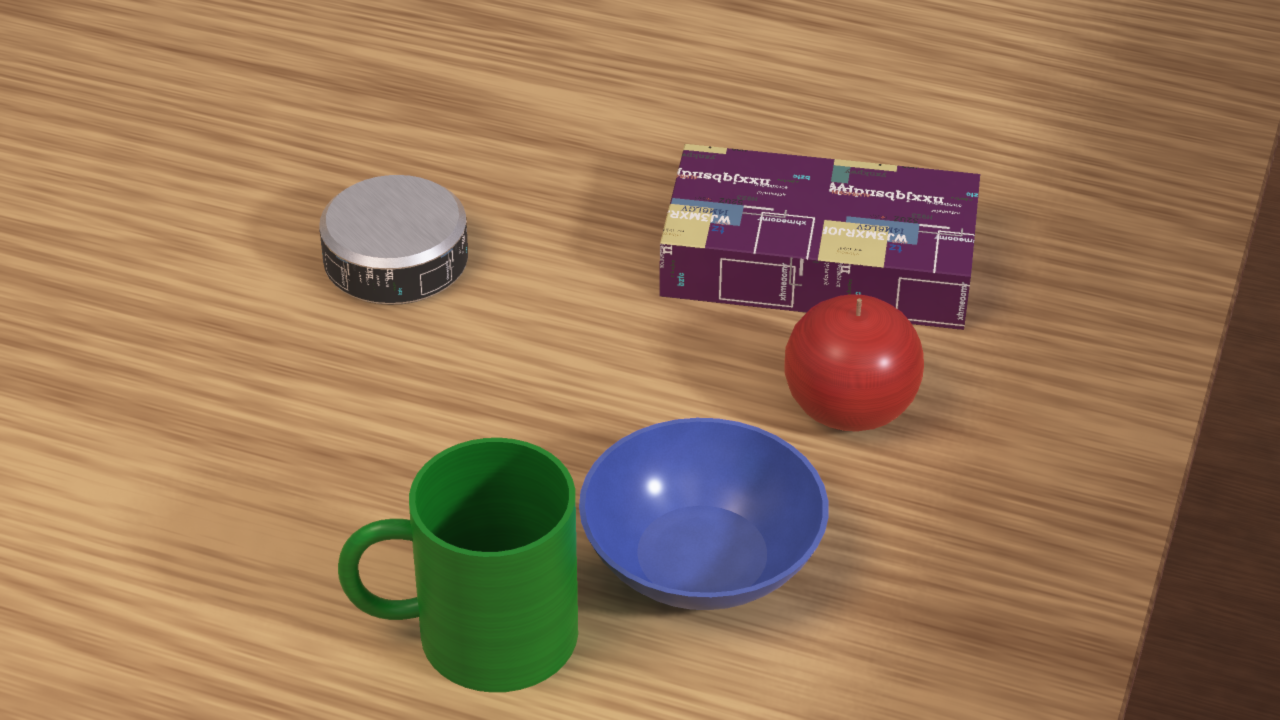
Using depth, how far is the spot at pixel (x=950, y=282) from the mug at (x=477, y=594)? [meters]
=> around 0.37 m
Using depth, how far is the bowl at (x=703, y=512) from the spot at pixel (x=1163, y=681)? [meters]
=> around 0.85 m
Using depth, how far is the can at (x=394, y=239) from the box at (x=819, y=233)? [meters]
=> around 0.24 m
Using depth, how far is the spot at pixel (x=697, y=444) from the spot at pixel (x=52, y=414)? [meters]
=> around 0.36 m
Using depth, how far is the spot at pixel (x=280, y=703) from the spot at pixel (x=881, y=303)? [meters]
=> around 0.38 m
